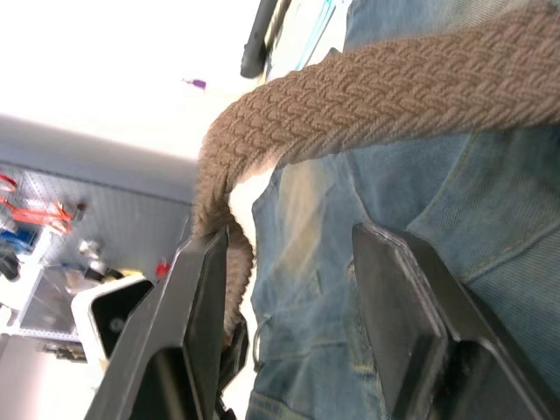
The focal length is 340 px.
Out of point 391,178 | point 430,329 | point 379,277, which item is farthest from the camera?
point 391,178

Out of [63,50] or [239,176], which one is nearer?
[239,176]

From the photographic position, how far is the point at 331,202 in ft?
0.91

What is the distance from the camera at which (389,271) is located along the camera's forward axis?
0.246ft

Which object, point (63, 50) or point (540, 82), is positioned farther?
point (63, 50)

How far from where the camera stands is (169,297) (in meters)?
0.07

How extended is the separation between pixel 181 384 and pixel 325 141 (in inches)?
2.37

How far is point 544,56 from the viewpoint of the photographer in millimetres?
72

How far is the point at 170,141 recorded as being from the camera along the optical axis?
0.96m

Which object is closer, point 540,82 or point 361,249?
point 540,82

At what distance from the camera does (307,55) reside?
479 mm

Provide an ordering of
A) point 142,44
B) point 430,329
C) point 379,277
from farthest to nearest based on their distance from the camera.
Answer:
point 142,44, point 379,277, point 430,329

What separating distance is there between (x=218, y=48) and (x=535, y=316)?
0.74 m

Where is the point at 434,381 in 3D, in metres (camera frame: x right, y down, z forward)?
(0.029, 0.032, 0.061)

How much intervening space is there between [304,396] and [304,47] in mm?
440

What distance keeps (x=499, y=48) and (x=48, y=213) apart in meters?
1.26

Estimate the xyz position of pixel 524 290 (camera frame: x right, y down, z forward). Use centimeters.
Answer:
(6.7, 2.3, 9.1)

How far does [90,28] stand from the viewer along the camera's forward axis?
0.70 metres

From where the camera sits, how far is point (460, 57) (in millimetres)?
76

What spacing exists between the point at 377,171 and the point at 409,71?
0.430ft

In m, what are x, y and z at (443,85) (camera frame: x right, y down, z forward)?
(0.038, -0.027, 0.076)

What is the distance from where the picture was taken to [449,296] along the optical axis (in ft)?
0.20

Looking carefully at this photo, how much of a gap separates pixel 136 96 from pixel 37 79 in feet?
0.78
